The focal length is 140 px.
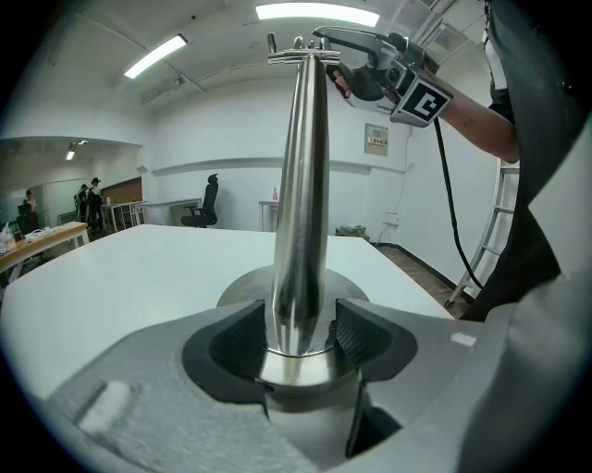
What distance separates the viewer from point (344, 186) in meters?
2.341

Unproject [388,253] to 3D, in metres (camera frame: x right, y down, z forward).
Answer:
(1.673, 0.391, 2.260)

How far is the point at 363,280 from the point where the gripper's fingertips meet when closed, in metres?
0.147

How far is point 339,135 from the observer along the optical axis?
203.0cm

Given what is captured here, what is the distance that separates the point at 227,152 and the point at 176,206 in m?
1.816

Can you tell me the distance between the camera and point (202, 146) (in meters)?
2.155

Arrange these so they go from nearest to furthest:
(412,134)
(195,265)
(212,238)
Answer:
(195,265) → (212,238) → (412,134)

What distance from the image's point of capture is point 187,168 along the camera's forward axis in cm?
235.7

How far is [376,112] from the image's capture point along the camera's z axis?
174.5cm

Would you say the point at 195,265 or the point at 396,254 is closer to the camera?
the point at 195,265

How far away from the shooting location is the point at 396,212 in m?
2.369

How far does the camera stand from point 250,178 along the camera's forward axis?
7.882 ft

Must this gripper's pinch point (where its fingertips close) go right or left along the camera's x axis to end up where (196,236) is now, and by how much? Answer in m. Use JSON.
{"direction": "left", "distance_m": 0.300}

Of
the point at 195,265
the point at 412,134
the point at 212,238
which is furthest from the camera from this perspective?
the point at 412,134

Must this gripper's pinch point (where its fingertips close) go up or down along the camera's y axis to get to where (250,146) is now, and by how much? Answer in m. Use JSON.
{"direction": "up", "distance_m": 1.579}

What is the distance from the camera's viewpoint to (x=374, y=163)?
7.006ft

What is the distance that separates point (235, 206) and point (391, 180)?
3.023 metres

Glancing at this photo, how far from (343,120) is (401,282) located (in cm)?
272.7

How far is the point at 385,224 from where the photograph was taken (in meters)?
2.463

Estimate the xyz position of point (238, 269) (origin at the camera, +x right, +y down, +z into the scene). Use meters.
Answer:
(-0.106, 0.066, 0.233)

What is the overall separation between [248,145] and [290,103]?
41.46 inches

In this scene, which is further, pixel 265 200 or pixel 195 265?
pixel 265 200

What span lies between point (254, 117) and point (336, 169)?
1.729m

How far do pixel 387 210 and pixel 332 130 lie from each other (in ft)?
5.762

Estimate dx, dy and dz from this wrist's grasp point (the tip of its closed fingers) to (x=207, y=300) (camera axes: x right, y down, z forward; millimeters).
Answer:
(-130, 40, 49)

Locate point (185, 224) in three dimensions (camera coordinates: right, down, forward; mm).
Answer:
(-1880, -140, 1963)

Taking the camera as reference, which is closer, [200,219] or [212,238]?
[212,238]
